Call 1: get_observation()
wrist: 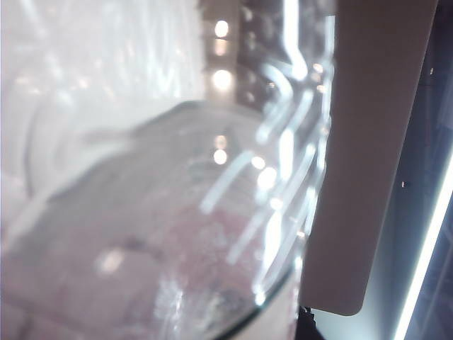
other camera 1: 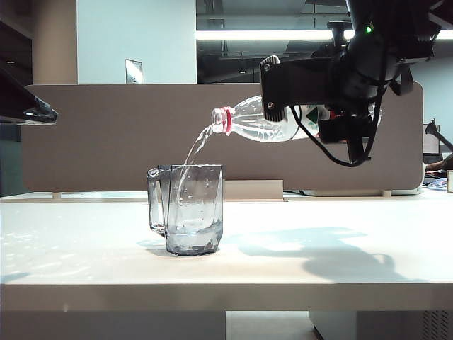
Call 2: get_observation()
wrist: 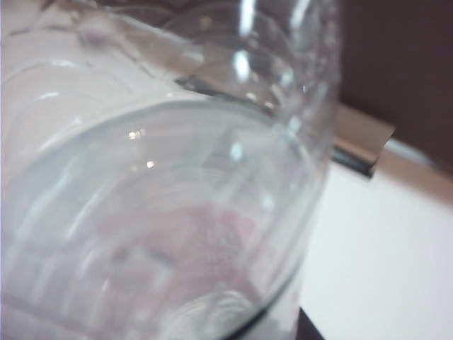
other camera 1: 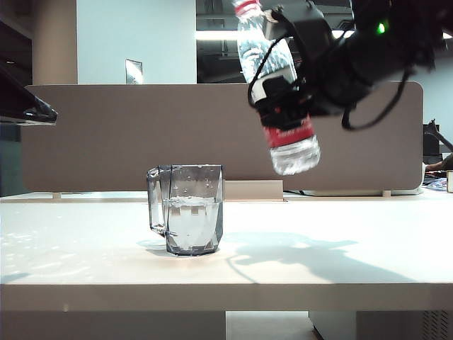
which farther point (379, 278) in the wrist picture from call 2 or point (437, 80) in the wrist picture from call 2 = point (437, 80) in the wrist picture from call 2
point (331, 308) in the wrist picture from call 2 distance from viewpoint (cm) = 29.1
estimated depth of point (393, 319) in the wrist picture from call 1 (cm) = 293.7
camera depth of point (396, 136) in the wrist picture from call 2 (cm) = 56.2
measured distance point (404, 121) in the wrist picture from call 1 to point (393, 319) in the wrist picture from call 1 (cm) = 308.3
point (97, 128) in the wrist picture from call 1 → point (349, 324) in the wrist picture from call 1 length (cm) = 313.0
